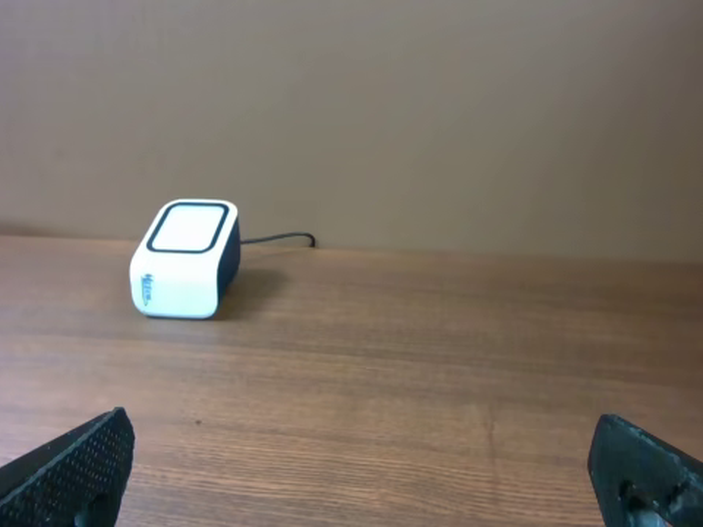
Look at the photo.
point column 602, row 375 depth (from camera)	0.40 m
depth reading for point column 340, row 445	0.33 m
point column 6, row 388 camera range	0.39 m
depth reading for point column 413, row 226	0.62 m
camera proximity point column 440, row 439 vs point column 57, row 378	Point column 440, row 439
d(point column 602, row 375, point column 440, row 439)	0.17 m
point column 416, row 65 depth	0.53 m
